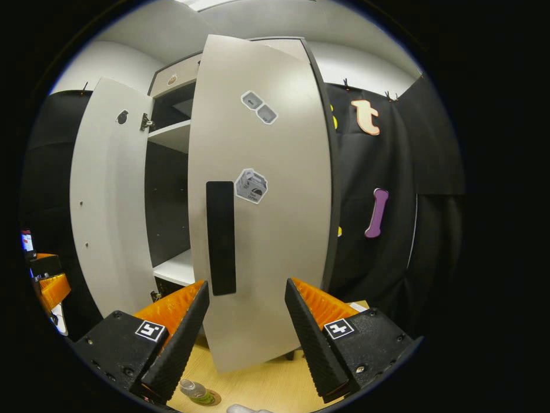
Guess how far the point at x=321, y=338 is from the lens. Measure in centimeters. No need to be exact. 6 centimeters
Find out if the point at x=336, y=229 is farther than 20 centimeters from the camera yes
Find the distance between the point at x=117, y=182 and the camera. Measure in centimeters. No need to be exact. 31 centimeters
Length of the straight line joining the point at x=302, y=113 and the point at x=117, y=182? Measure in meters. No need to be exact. 0.47 meters
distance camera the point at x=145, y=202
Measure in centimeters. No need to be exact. 43 centimeters
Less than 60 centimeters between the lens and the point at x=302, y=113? yes
